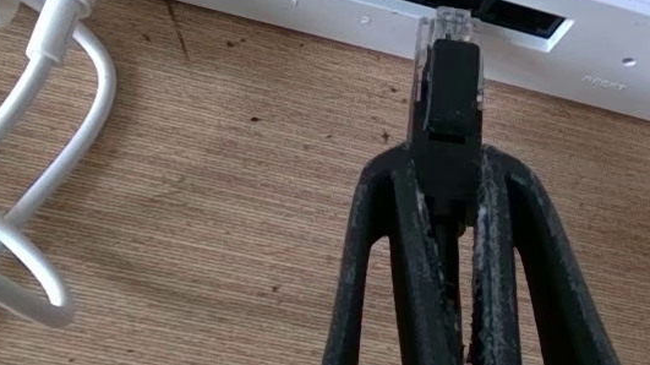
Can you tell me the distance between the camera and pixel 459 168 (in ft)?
0.373

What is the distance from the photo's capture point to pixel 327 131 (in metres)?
0.150

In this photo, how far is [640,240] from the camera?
0.153m

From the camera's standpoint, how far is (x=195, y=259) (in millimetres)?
137

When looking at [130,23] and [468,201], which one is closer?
[468,201]

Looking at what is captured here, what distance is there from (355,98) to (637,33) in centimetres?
5.2

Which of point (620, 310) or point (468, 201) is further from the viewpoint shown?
point (620, 310)

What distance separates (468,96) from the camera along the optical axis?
11.8 centimetres

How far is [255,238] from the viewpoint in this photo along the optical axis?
0.461 feet

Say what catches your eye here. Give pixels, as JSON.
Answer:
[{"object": "ethernet cable", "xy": [444, 93]}]

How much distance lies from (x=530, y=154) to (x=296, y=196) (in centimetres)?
4.8

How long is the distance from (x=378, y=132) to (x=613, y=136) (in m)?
0.050

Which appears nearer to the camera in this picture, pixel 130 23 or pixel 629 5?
pixel 629 5

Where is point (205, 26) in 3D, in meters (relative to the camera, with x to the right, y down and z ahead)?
(-0.022, -0.029, 0.154)

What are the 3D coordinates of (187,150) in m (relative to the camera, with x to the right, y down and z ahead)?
(-0.024, -0.005, 0.144)

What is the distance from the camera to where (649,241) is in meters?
0.154

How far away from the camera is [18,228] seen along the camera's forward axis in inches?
5.23

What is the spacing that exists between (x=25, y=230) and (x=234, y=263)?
1.36 inches
